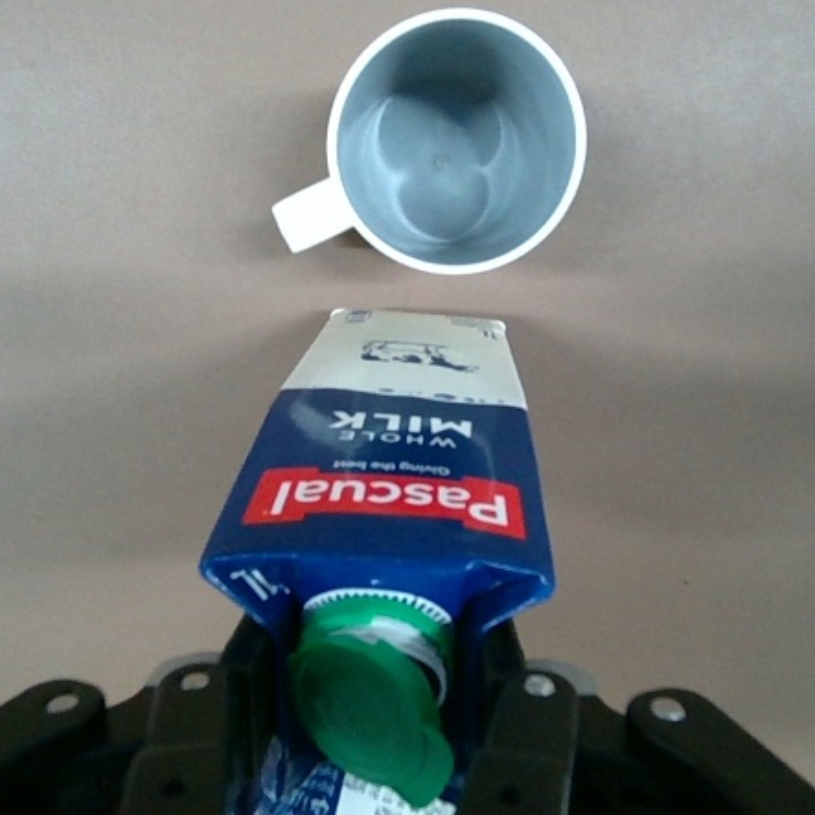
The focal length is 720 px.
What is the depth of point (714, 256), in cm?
33.4
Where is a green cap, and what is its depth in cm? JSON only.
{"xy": [367, 703], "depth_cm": 12.8}
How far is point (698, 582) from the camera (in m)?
0.374
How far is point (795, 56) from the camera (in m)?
0.315
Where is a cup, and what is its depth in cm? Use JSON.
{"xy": [455, 126], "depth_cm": 31.4}
